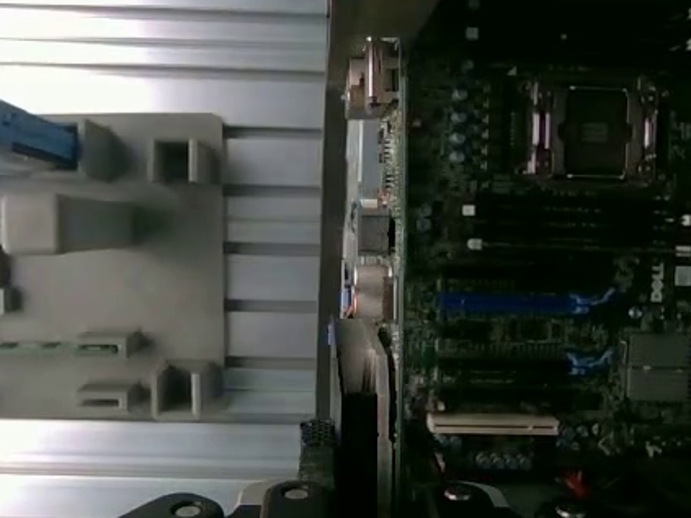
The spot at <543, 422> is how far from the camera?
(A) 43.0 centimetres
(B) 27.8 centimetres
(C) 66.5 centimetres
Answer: (A) 43.0 centimetres
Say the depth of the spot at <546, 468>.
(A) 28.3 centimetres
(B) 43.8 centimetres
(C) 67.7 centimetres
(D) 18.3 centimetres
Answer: (B) 43.8 centimetres
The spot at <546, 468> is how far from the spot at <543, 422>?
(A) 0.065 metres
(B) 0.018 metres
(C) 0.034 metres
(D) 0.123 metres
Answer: (C) 0.034 metres
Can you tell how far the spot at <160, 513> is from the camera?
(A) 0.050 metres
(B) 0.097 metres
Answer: (B) 0.097 metres
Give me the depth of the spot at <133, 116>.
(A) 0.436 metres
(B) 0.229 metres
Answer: (A) 0.436 metres
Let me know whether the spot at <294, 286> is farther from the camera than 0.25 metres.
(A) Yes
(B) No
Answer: (A) Yes
